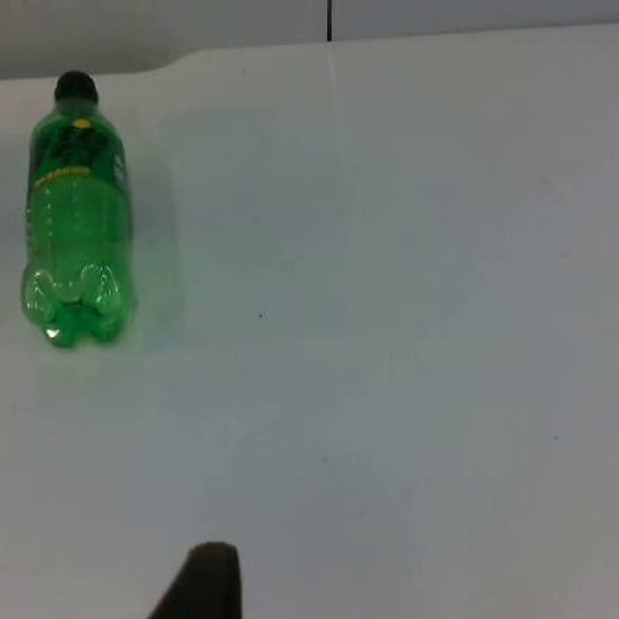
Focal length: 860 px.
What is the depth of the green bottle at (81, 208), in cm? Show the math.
Physical size: about 6.2 cm
Edge pixels: (27, 211), (129, 207)
Apparent size = sqrt((129 - 27)^2 + (211 - 207)^2) = 102 px
Distance from the camera = focal length * physical size / apparent size = 860 * 6.2 / 102 = 52.3 cm
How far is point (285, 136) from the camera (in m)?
0.65
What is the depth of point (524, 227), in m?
0.57
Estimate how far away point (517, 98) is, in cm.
66.6
